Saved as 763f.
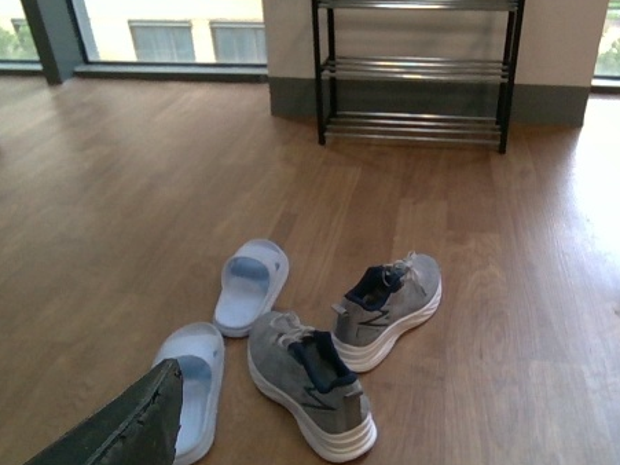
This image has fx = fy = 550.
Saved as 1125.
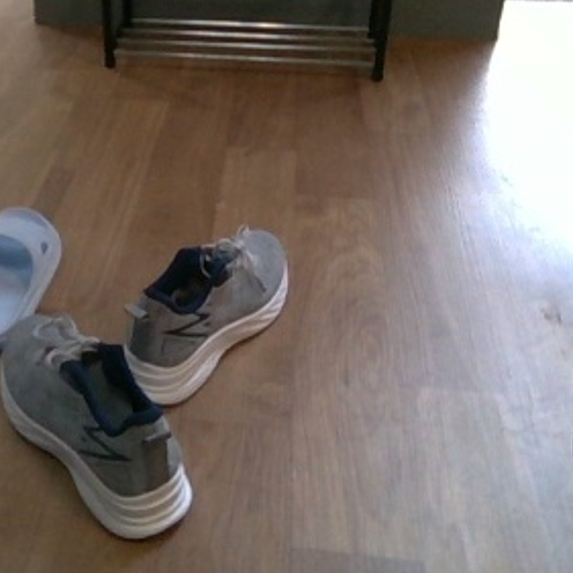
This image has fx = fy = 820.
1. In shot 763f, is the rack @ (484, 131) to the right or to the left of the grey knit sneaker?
Right.
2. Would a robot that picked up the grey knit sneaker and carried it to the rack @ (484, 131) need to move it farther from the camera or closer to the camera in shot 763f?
Farther.
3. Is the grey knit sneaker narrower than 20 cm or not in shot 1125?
Yes.
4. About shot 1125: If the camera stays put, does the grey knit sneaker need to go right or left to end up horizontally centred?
Right.
